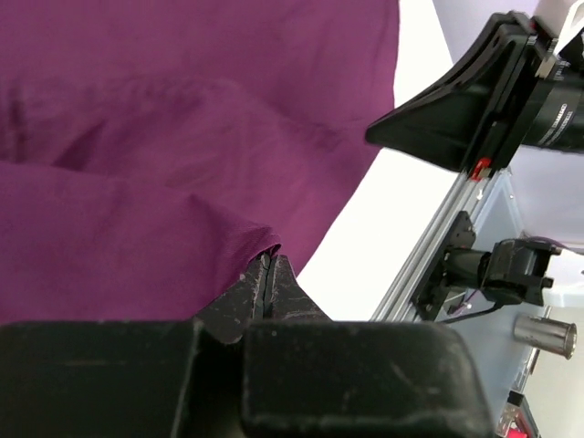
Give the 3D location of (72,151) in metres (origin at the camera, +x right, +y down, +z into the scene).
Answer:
(-0.139, -0.046, 0.233)

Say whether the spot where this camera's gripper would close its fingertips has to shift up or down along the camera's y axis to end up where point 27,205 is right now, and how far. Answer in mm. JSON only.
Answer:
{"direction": "up", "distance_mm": 26}

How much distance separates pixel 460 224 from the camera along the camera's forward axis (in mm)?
597

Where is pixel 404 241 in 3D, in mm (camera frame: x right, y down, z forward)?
(171, 27, 511)

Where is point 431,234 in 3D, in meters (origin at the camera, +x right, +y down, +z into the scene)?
(0.227, 0.019, 0.554)

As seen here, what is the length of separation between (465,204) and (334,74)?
0.366 m

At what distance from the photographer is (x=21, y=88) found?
0.730 feet

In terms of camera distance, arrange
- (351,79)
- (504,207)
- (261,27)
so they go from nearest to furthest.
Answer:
(261,27), (351,79), (504,207)

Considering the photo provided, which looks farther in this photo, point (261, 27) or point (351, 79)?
point (351, 79)

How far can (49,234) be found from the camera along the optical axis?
209mm

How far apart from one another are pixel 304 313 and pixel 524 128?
0.723 feet

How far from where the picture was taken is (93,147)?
23.4cm

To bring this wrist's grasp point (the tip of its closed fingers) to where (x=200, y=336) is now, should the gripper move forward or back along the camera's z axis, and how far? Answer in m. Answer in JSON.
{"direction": "back", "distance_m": 0.109}

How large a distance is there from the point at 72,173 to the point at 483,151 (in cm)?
27.0

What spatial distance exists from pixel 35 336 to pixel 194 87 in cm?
25.4

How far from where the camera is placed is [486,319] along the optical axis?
706mm

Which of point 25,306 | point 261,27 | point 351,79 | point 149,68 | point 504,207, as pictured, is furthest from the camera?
point 504,207

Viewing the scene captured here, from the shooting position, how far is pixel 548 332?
2.515 ft

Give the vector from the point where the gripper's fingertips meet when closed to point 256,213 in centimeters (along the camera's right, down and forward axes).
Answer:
(-1.7, -2.4, 14.1)

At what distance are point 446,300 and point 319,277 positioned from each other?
29.9 cm

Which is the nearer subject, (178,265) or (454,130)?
(178,265)

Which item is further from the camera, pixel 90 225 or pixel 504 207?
pixel 504 207

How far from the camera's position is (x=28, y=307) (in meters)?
0.206

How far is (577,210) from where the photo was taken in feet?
2.284

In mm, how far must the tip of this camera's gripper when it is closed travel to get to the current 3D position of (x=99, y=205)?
132

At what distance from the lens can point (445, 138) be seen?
0.265 meters

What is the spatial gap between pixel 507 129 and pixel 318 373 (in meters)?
0.259
